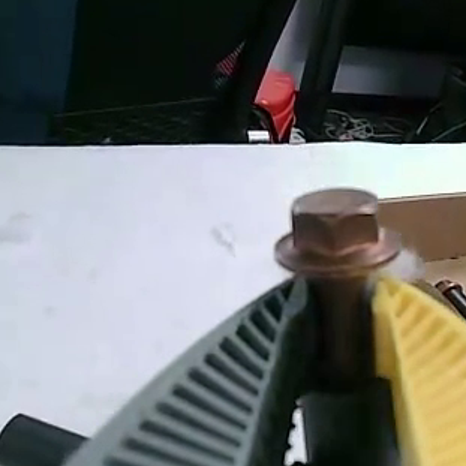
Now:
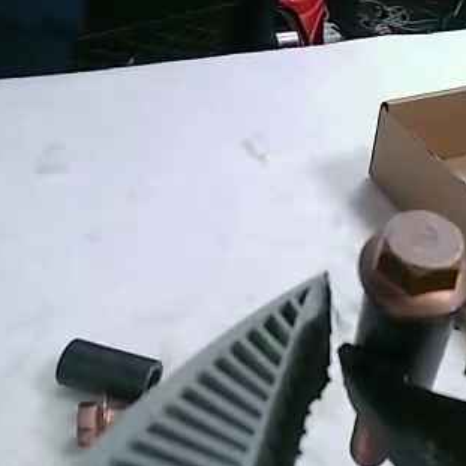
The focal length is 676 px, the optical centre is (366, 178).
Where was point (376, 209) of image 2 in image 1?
hidden
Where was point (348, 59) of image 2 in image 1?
[319, 159]
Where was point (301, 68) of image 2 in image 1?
[273, 163]
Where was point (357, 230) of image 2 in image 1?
hidden
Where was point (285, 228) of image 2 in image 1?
hidden
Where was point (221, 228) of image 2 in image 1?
[181, 312]
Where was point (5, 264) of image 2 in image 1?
out of view
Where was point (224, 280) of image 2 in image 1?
hidden
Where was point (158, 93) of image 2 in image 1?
[131, 174]
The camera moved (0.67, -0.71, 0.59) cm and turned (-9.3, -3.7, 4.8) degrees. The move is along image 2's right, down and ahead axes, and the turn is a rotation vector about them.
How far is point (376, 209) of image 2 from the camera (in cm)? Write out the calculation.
In image 1: hidden, so can't triangulate
Estimated depth ≈ 33.8 cm
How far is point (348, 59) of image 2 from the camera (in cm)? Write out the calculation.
In image 1: (319, 159)
Lens distortion: small
Corrected for the turn = (319, 159) rotated by (9.3, 3.7, -4.8) degrees = (356, 50)
Parallax in y = 50 − 59 = -9 px, too small to triangulate
Estimated depth ≈ 44.8 cm
